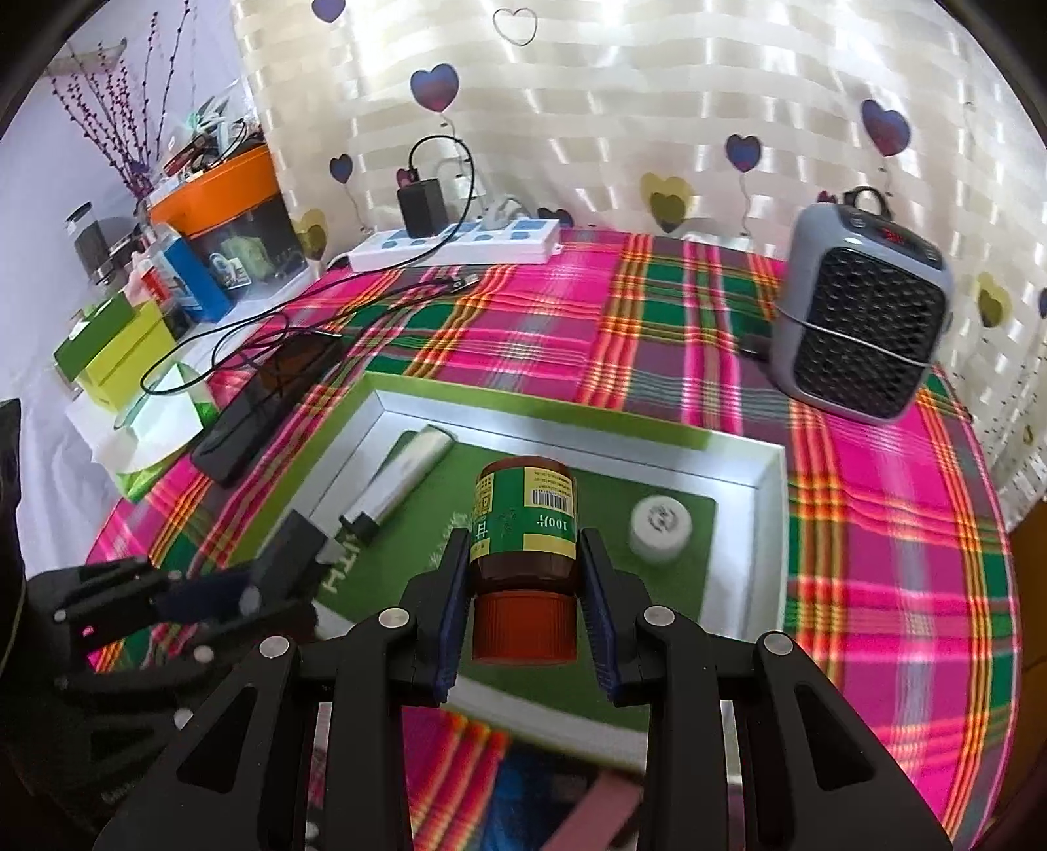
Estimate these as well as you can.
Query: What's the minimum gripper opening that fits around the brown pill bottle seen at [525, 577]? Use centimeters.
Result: ~2.7 centimeters
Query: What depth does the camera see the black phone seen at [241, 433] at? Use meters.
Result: ~0.259 meters
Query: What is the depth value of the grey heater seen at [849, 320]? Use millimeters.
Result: ~161 millimeters
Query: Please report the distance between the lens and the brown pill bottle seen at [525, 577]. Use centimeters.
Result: ~9.3 centimeters
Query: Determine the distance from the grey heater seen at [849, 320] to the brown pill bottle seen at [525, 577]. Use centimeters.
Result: ~21.7 centimeters
